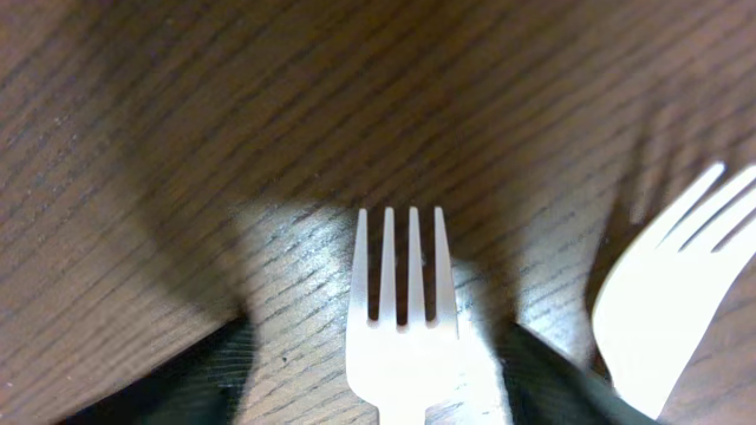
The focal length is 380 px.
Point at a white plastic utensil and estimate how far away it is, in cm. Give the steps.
Pixel: (670, 278)
Opposite edges: (613, 379), (731, 179)
Apparent size = sqrt((731 - 613)^2 + (379 - 179)^2) = 232 px
Real size: about 5.1 cm
Distance = focal length * real size / apparent size = 380 * 5.1 / 232 = 8.4 cm
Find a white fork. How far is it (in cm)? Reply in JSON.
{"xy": [403, 370], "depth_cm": 8.6}
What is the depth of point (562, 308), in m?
0.09
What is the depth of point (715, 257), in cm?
7.9
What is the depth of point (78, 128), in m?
0.07
